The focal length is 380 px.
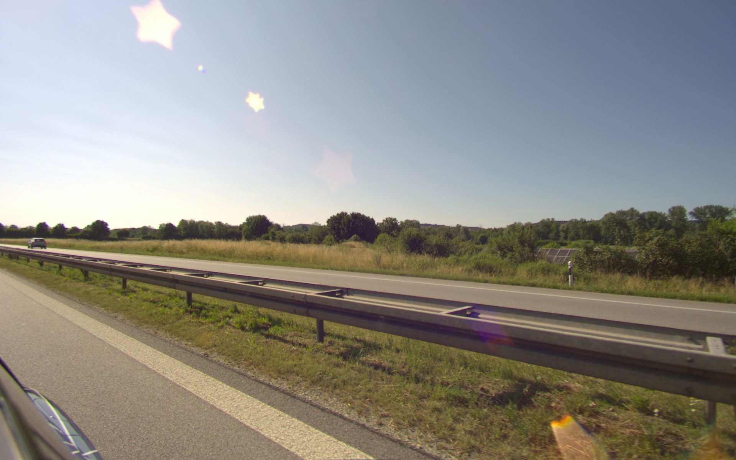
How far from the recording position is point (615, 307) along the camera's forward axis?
9.06 metres

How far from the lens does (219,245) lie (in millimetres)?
40269

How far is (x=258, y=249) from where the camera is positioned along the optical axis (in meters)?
33.9

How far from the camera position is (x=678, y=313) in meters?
8.22

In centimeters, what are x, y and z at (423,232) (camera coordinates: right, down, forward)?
(501, 31, 3128)

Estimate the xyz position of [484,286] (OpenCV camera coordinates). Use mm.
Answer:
(4353, 2000, 13624)

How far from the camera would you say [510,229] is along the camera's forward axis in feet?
87.1

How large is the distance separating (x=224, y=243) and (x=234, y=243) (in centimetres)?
582

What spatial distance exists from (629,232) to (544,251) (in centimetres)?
450

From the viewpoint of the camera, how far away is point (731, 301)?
1064 cm

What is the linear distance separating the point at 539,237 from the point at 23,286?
88.6ft

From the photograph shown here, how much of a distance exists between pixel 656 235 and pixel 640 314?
15505 mm

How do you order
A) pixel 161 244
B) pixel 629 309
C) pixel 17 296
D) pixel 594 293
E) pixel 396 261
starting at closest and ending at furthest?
pixel 629 309, pixel 17 296, pixel 594 293, pixel 396 261, pixel 161 244

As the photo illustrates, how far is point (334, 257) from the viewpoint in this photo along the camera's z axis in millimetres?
30305

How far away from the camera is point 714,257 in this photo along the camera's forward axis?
18712mm

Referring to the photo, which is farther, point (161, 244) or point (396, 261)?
point (161, 244)

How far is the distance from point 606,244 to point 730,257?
5105mm

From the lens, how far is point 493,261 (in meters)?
25.1

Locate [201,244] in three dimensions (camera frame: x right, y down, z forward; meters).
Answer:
(-18.58, 1.77, 44.28)

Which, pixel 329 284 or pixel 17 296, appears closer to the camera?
pixel 17 296

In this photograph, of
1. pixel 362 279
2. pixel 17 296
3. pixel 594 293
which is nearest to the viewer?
pixel 17 296

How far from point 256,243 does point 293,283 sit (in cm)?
2998

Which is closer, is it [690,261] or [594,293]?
[594,293]
